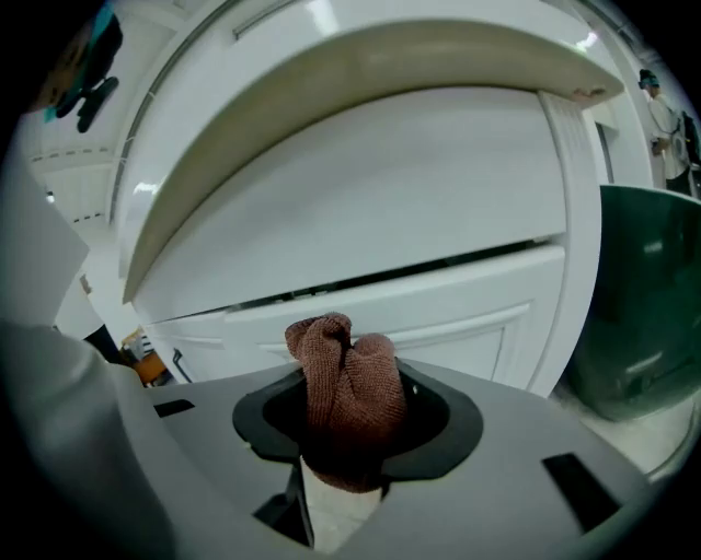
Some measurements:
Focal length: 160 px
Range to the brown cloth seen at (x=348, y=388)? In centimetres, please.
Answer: 7.5 cm.
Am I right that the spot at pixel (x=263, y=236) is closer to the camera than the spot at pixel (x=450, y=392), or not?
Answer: No.
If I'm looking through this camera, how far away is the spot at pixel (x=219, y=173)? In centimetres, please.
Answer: 7.5 cm.
